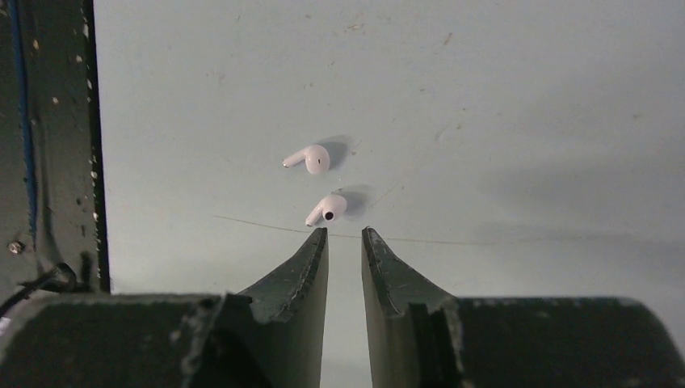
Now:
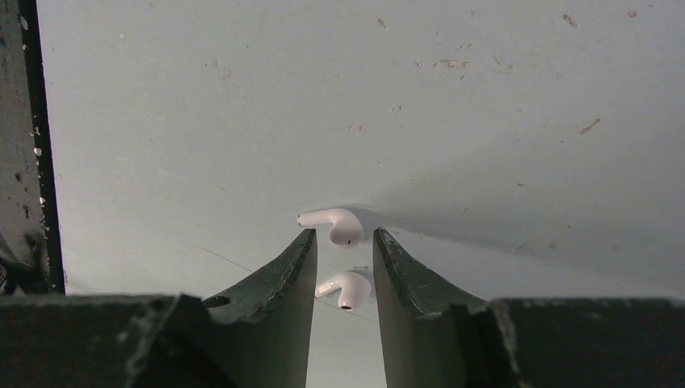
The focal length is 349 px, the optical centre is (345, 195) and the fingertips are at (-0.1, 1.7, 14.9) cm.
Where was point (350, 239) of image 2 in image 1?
[320, 160]
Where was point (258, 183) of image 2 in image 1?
[252, 146]
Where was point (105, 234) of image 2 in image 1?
[143, 230]
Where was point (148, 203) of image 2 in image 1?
[175, 191]
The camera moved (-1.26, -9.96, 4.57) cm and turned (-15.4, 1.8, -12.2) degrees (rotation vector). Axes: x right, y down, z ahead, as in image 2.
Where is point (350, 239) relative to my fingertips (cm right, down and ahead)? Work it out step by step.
Same point in image 1: (320, 160)
Lens distortion: small
Without the rotation = (320, 160) rotated by (15.4, -1.8, 12.2) degrees = (326, 54)
Disparity in y = 54 − 239 = -185 px
Pixels from centre = 54 − 195 = -141 px
Depth = (focal length × move down − pixels from centre × move ahead) ÷ disparity = (349 × (-9.96) − (-141) × 4.57) ÷ (-185) = (-3476.04 − (-644.37)) ÷ (-185) = -2831.67 ÷ (-185) = 15.3 cm
Right of the camera = (x − centre x) × depth ÷ focal length = (350 − 345) × 15.3 ÷ 349 = 0.2 cm
Down from the camera = (y − centre y) × depth ÷ focal length = (239 − 195) × 15.3 ÷ 349 = 1.9 cm
Offset = (right, down, depth) − fingertips = (0.2, 1.9, 15.3) − (-0.1, 1.7, 14.9) = (0.3, 0.2, 0.4) cm
Between the fingers? yes
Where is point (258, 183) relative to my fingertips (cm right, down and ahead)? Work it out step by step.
Same point in image 1: (252, 146)
Lens distortion: small
Without the rotation = (252, 146) rotated by (15.4, -1.8, 12.2) degrees = (256, 21)
Disparity in y = 21 − 183 = -162 px
Pixels from centre = 21 − 195 = -174 px
Depth = (focal length × move down − pixels from centre × move ahead) ÷ disparity = (349 × (-9.96) − (-174) × 4.57) ÷ (-162) = (-3476.04 − (-795.18)) ÷ (-162) = -2680.86 ÷ (-162) = 16.5 cm
Right of the camera = (x − centre x) × depth ÷ focal length = (258 − 345) × 16.5 ÷ 349 = -4.1 cm
Down from the camera = (y − centre y) × depth ÷ focal length = (183 − 195) × 16.5 ÷ 349 = -0.6 cm
Offset = (right, down, depth) − fingertips = (-4.1, -0.6, 16.5) − (-0.1, 1.7, 14.9) = (-4.0, -2.3, 1.6) cm
Between the fingers? no
